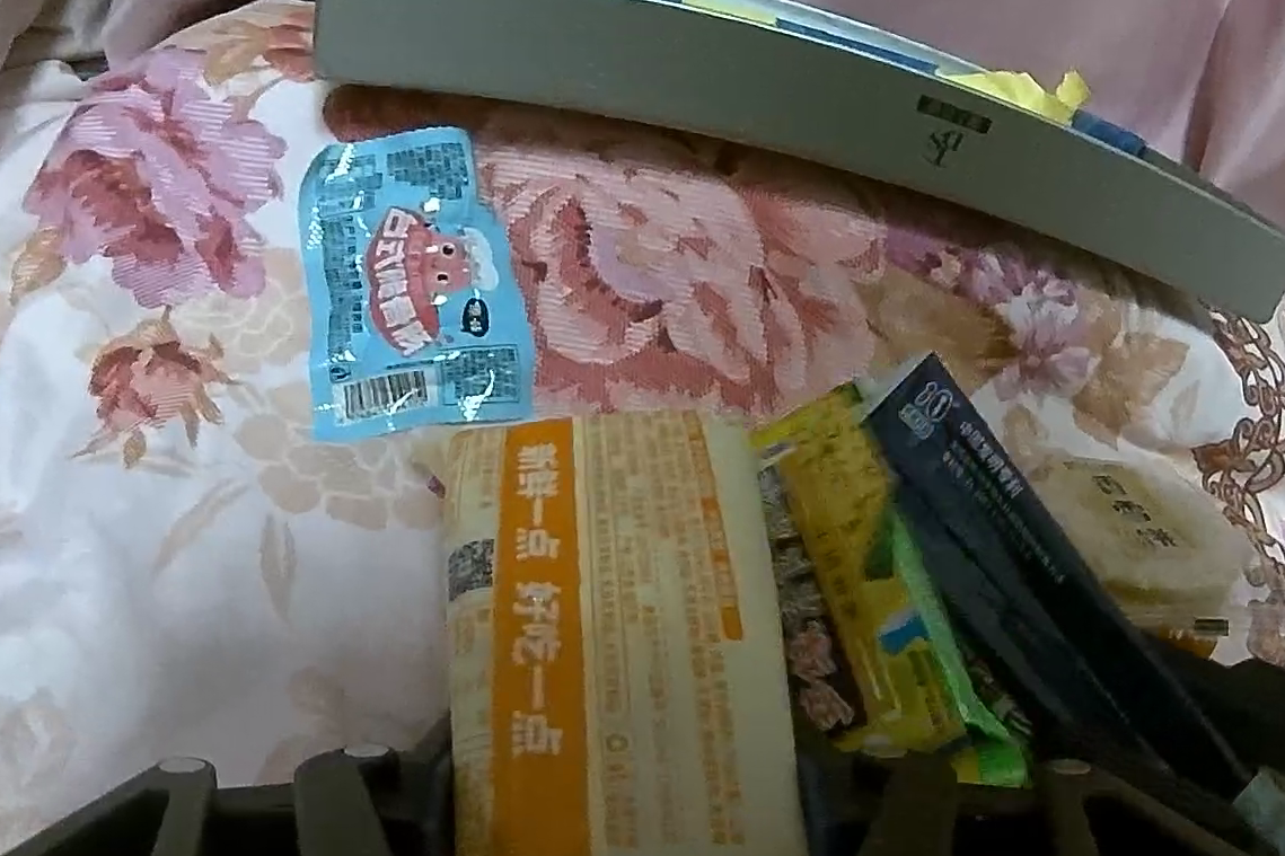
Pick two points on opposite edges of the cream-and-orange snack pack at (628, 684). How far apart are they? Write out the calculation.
Actual size: about 5.0 cm
Endpoints: (451, 702), (786, 669)
Size in pixels = sqrt((786 - 451)^2 + (702 - 669)^2) = 337 px
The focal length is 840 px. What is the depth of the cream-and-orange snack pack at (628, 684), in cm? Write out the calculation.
Distance = focal length * actual size / size in pixels = 840 * 5.0 / 337 = 12.5 cm
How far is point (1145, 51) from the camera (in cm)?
49.8
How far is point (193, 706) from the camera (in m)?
0.154
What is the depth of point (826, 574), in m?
0.171
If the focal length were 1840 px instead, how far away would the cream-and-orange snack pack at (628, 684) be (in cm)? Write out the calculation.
Distance = focal length * actual size / size in pixels = 1840 * 5.0 / 337 = 27.3 cm
